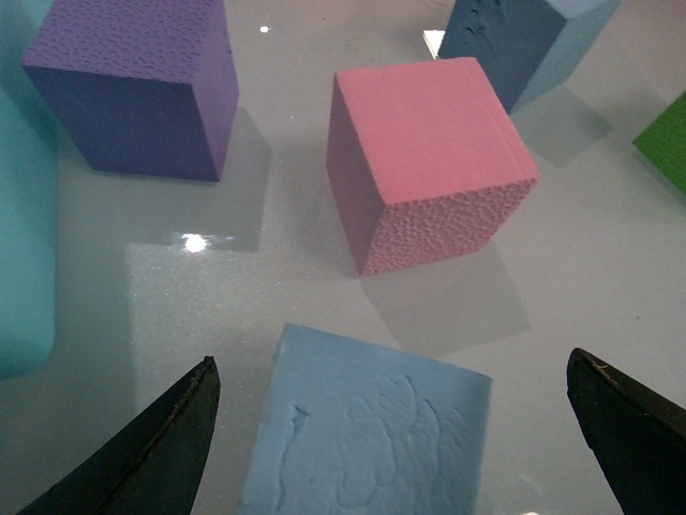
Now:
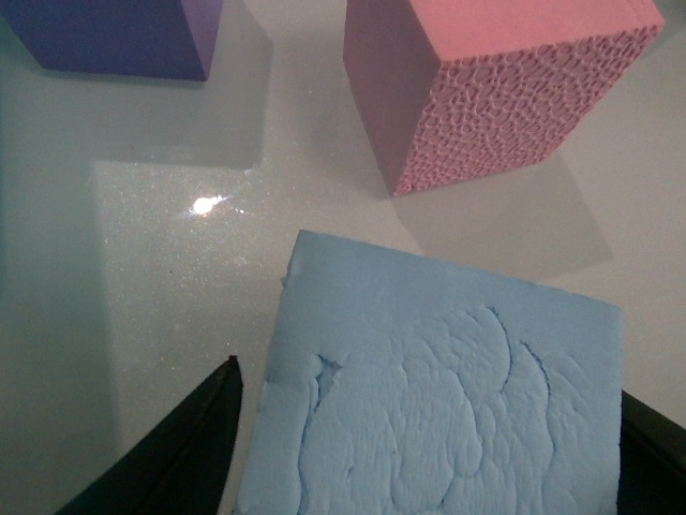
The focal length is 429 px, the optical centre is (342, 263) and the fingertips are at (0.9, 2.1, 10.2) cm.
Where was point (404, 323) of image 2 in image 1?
[350, 386]
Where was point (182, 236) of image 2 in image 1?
[196, 304]
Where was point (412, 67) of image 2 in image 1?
[369, 199]
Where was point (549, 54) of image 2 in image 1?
[461, 196]
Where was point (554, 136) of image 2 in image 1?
[482, 237]
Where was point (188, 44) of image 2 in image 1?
[206, 156]
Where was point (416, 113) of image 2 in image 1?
[372, 229]
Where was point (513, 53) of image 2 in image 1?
[435, 198]
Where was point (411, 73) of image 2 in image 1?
[368, 202]
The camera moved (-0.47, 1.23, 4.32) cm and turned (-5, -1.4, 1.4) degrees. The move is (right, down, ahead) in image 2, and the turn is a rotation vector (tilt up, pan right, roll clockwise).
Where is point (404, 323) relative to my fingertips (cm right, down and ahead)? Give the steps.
Match in image 1: (350, 386)
Lens distortion: small
Corrected for the turn = (350, 386) rotated by (5, 1.4, -1.4) degrees = (363, 346)
Parallax in x = 363 − 404 = -41 px
Pixels from centre = 363 − 342 = 21 px
Depth = (focal length × move right − pixels from centre × move ahead) / parallax = (429 × (-0.47) − 21 × 4.32) / (-41) = (-201.63 − 90.72) / (-41) = -292.35 / (-41) = 7.1 cm
Right of the camera = (x − centre x) × depth / focal length = (404 − 342) × 7.1 / 429 = 1.0 cm
Down from the camera = (y − centre y) × depth / focal length = (323 − 263) × 7.1 / 429 = 1.0 cm
Offset = (right, down, depth) − fingertips = (1.0, 1.0, 7.1) − (0.9, 2.1, 10.2) = (0.1, -1.1, -3.1) cm
Between the fingers? no
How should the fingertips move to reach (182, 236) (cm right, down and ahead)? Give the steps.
Match in image 1: (196, 304)
Lens distortion: small
Corrected for the turn = (196, 304) rotated by (5, 1.4, -1.4) degrees = (209, 270)
Parallax in y = 270 − 236 = 34 px
Pixels from centre = 270 − 263 = 7 px
Depth = (focal length × move down − pixels from centre × move ahead) / parallax = (429 × 1.23 − 7 × 4.32) / 34 = (527.67 − 30.24) / 34 = 497.43 / 34 = 14.6 cm
Right of the camera = (x − centre x) × depth / focal length = (182 − 342) × 14.6 / 429 = -5.4 cm
Down from the camera = (y − centre y) × depth / focal length = (236 − 263) × 14.6 / 429 = -0.9 cm
Offset = (right, down, depth) − fingertips = (-5.4, -0.9, 14.6) − (0.9, 2.1, 10.2) = (-6.3, -3.0, 4.4) cm
Between the fingers? no
